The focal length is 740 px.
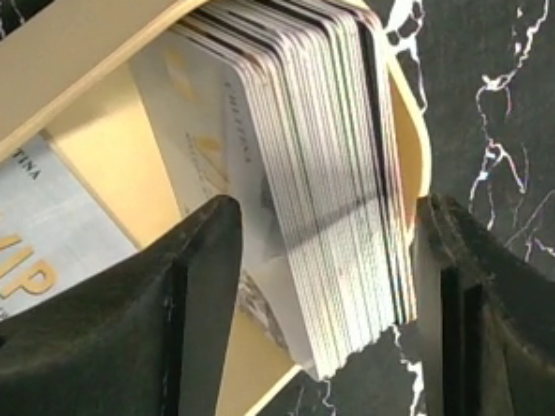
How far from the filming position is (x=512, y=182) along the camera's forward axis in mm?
293

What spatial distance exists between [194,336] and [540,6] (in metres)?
0.195

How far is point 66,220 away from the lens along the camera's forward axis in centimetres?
18.2

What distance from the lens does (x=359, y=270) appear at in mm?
168

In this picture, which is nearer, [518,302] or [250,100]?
[518,302]

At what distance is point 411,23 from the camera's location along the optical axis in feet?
0.726

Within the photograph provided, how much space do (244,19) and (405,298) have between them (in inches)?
3.12

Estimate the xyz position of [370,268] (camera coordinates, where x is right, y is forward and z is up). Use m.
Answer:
(0.021, 0.169, -0.014)

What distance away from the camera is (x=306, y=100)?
0.139m

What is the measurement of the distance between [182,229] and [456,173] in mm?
163

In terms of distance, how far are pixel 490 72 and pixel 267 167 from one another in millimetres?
140

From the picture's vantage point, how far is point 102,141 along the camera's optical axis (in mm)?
177

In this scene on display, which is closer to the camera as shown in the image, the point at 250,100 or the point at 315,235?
the point at 250,100

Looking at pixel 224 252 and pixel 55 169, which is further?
pixel 55 169

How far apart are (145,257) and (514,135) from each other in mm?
201

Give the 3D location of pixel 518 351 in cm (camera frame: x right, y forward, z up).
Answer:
(2.2, 6.8, -1.3)

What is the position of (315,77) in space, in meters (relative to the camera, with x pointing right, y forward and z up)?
(0.007, 0.137, 0.024)

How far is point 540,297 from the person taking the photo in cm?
8.7

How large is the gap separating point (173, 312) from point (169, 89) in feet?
0.217

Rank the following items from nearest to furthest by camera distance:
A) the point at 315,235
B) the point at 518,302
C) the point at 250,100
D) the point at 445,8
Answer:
1. the point at 518,302
2. the point at 250,100
3. the point at 315,235
4. the point at 445,8

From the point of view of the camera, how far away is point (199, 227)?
0.424ft

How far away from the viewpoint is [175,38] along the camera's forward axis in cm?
14.4

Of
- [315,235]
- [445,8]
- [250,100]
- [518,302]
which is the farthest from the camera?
[445,8]
